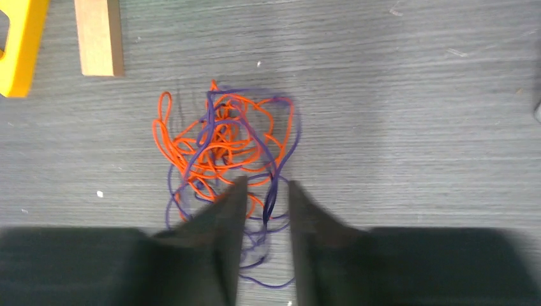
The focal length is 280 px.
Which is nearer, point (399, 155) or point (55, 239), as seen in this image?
point (55, 239)

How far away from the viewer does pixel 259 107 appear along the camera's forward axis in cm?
20.2

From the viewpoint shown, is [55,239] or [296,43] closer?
[55,239]

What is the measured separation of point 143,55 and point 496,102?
249 mm

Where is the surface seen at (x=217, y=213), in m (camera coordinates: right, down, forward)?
(-0.019, 0.020, 0.095)

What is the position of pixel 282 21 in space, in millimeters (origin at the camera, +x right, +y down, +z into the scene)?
(7, -91, 189)

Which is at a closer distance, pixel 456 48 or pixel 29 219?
pixel 456 48

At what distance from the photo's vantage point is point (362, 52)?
0.18 metres

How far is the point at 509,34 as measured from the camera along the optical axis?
17.1 cm

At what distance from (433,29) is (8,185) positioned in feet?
1.20

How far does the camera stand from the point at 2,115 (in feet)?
0.77

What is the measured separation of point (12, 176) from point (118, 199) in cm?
10.3

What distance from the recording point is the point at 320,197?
0.683 ft

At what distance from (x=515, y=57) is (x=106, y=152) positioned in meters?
0.30

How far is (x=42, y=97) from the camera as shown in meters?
0.23

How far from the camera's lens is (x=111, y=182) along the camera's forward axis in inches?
9.07

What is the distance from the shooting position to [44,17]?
0.21 m

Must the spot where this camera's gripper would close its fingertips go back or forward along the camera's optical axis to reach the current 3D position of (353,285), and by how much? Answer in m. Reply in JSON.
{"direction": "back", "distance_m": 0.107}

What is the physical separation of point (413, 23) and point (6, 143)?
33.8cm

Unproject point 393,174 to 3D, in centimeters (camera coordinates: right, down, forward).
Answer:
(8.7, 1.5, 19.7)

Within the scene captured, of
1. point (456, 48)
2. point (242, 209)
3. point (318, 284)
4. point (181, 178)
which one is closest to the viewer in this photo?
point (318, 284)

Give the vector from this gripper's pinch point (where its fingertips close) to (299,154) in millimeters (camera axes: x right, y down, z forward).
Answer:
(23, -16, 55)

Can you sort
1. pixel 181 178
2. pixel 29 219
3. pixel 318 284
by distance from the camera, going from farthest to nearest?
pixel 29 219 > pixel 181 178 > pixel 318 284

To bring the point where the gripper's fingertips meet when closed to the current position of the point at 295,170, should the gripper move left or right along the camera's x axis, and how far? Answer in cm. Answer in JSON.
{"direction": "right", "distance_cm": 2.1}

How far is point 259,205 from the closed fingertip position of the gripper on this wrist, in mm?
69

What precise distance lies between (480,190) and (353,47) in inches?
5.27

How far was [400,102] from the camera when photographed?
0.616 ft
